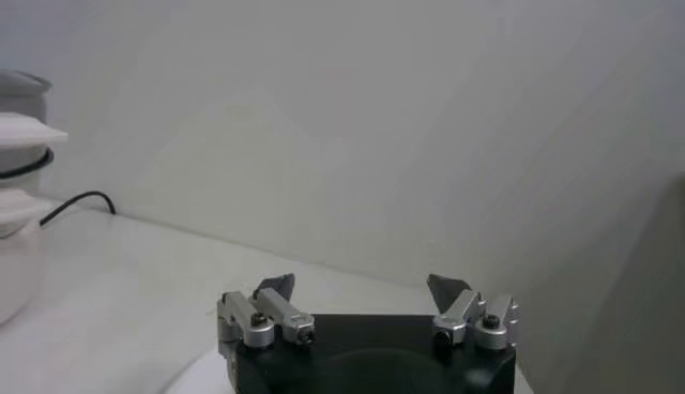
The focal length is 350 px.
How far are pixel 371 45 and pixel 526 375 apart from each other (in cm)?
59.1

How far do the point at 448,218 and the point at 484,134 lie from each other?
0.135 m

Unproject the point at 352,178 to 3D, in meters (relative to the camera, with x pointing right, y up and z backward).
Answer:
(0.010, 0.031, -0.544)

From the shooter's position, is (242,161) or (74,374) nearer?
(74,374)

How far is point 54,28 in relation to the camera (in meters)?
0.560

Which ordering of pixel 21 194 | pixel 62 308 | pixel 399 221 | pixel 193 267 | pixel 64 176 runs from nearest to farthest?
pixel 21 194, pixel 62 308, pixel 193 267, pixel 399 221, pixel 64 176

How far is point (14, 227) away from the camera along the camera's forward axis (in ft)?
0.980

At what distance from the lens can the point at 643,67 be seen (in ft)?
1.503

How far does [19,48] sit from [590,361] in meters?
1.066

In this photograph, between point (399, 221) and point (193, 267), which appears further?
point (399, 221)

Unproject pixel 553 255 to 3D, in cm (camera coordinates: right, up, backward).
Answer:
(31.7, -8.7, -53.3)

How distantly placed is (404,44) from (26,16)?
1.987 ft

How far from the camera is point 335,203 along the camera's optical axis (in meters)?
0.557

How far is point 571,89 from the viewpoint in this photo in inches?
18.70

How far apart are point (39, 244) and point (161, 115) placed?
0.281 meters

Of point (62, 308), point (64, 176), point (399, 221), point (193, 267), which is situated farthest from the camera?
point (64, 176)

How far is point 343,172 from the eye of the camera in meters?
0.544

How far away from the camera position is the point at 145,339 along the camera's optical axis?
0.350m

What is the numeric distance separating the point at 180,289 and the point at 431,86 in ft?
1.428

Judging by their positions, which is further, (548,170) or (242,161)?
(242,161)

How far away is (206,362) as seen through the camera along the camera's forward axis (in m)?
0.311

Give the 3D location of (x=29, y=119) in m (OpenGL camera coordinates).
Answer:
(-0.244, 0.061, -0.268)

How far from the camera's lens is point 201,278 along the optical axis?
478 mm
